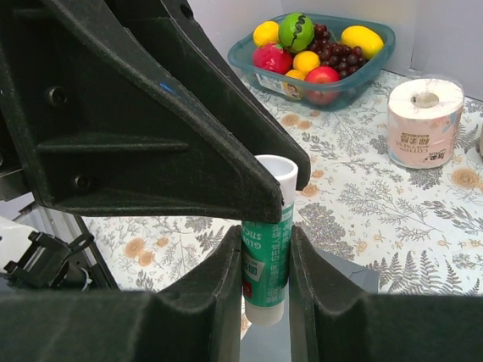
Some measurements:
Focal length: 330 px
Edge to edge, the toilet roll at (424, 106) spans 10 cm.
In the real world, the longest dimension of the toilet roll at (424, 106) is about 14 cm.
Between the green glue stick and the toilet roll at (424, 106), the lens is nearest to the green glue stick.
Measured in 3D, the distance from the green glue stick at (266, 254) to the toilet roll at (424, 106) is 47 cm.
